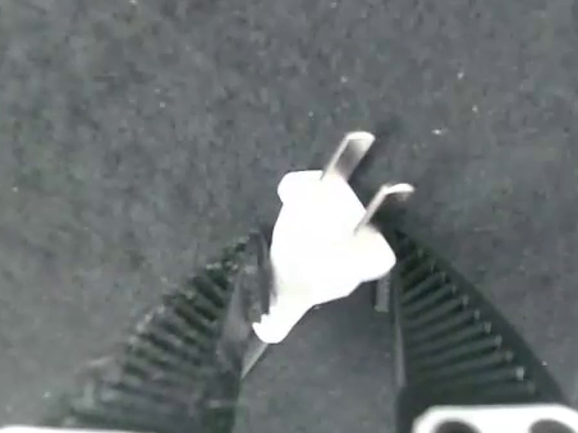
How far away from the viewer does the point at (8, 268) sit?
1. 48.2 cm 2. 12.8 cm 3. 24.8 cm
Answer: 2.
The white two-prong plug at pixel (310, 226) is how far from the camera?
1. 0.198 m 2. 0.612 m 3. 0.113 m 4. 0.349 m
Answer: 3.
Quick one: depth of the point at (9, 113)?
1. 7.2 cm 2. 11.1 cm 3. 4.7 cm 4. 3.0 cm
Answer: 2.
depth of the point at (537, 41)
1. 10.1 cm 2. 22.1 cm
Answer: 1.
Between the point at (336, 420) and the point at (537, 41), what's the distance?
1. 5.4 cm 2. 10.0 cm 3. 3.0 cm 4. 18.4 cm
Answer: 2.
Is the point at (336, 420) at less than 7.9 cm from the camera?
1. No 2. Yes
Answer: 1.
